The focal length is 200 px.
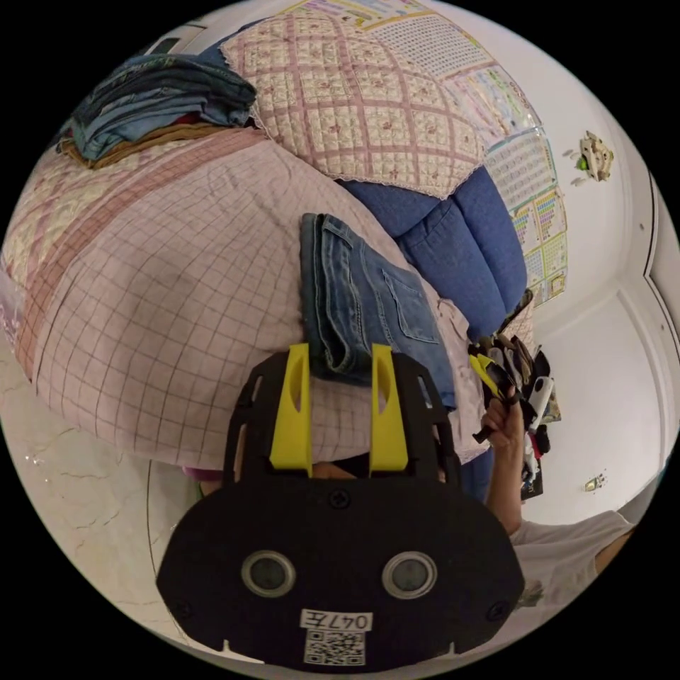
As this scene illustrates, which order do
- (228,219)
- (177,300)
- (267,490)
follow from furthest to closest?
(228,219)
(177,300)
(267,490)

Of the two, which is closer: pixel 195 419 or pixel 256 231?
pixel 195 419

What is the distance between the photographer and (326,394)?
259mm

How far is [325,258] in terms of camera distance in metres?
0.318

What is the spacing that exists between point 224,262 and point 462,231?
1139mm

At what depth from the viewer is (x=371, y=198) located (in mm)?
709

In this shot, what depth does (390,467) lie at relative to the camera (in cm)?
6.1

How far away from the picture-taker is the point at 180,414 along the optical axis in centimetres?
14.7

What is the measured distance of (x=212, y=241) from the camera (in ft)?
0.724

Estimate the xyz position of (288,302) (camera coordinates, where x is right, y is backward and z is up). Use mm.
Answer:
(-79, -278, 62)

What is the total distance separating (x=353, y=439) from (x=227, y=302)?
0.246 meters

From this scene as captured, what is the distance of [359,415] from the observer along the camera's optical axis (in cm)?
28.5

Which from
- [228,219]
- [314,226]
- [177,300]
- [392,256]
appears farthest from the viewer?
[392,256]

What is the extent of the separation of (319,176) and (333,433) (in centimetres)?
81.2

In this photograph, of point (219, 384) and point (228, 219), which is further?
point (228, 219)

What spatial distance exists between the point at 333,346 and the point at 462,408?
0.696m

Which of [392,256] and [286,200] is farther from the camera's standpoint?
[392,256]

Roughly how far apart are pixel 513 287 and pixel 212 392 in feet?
6.196

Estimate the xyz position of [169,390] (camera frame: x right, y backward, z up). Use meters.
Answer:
(-0.166, -0.144, -0.043)

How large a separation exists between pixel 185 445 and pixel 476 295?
1.502 meters

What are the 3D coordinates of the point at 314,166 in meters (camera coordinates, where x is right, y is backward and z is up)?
(-0.113, -0.586, 0.693)

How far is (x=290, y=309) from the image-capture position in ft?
0.903

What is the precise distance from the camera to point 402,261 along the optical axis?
86.3 cm
